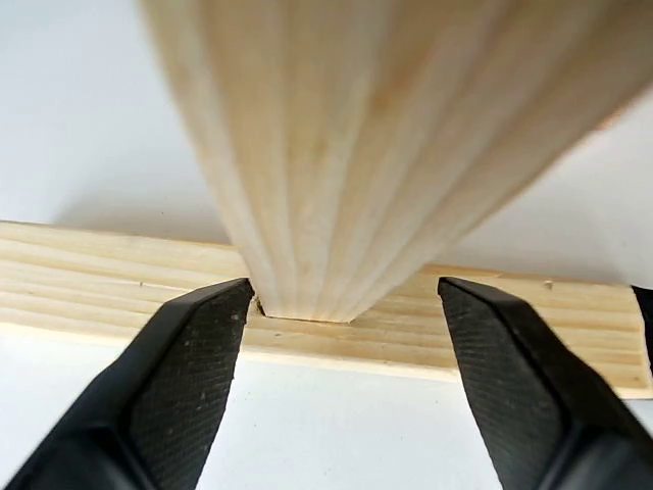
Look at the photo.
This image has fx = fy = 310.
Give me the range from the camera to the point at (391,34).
That's 3.3 centimetres.
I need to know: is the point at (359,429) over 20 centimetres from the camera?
Nope.
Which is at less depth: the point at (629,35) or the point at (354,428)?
the point at (629,35)
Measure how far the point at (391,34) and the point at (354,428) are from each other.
That's roughly 10.0 centimetres.
